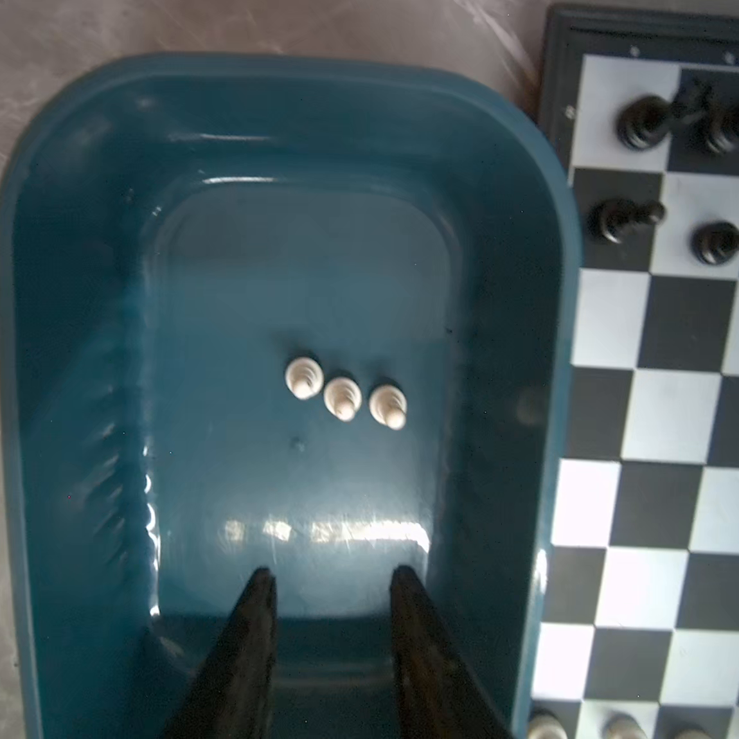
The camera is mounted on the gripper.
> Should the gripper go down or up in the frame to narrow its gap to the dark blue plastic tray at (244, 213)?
Up
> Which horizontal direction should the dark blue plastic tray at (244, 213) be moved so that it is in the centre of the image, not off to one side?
Right
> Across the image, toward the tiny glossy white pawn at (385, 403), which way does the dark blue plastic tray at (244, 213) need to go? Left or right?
Right
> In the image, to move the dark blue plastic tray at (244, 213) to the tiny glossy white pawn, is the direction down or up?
Down
